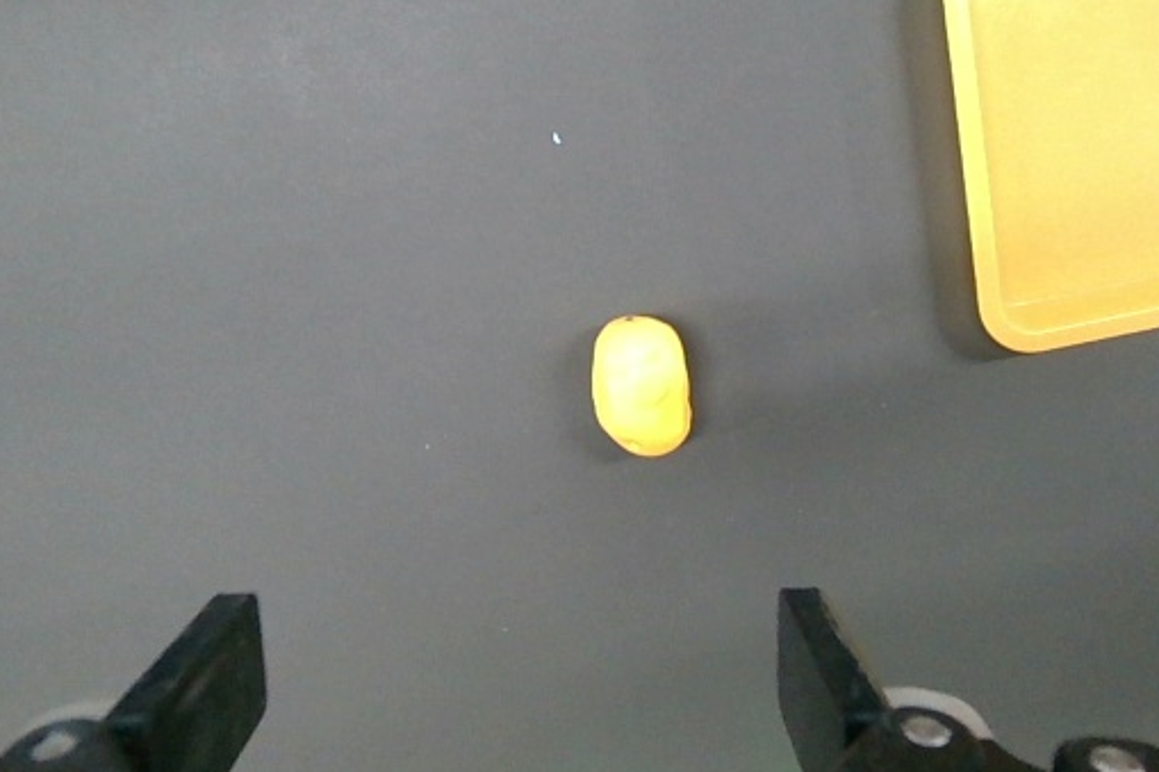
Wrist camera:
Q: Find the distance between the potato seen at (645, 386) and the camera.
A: 0.524 m
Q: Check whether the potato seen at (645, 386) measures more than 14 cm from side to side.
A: No
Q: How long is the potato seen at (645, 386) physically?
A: 0.088 m
